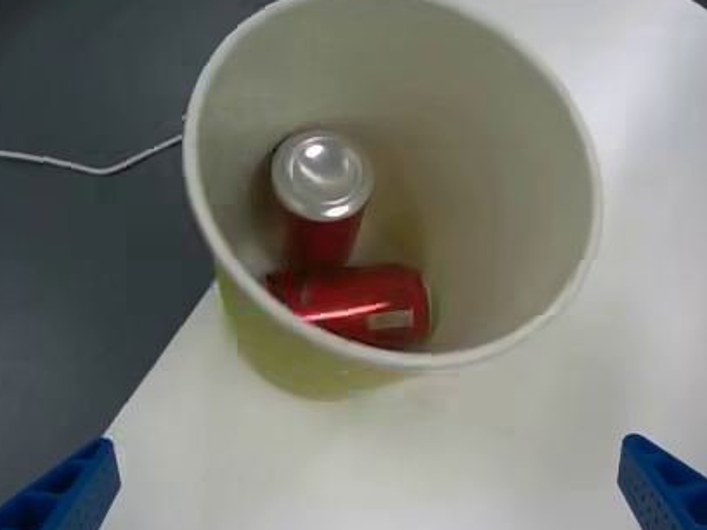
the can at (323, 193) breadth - 2.2 in
